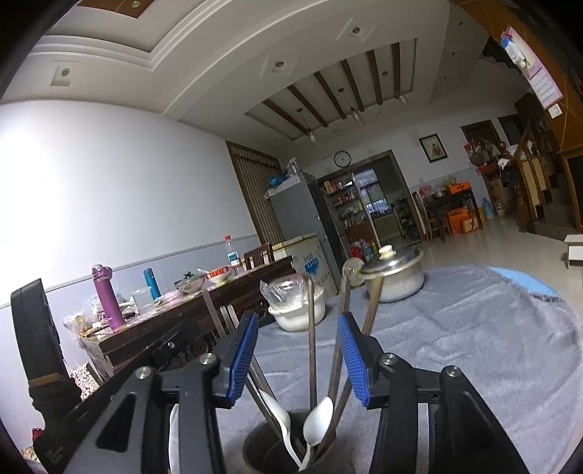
Query: Where in the image can you see the grey cloth? If something is missing from the image, reply "none".
Result: (x=455, y=346)
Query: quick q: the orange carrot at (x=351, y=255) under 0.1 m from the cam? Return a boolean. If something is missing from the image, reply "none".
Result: none
Query: How far does the spot at (x=384, y=338) lie from the point of view of this shot? (Unit: metres) Number only.
Result: 0.41
Query: Find the depth of the spot at (x=368, y=112). (Unit: metres) Number only.
Result: 3.53
Query: Locate a dark chopstick with one point. If something is missing from the image, reply "none".
Result: (x=312, y=350)
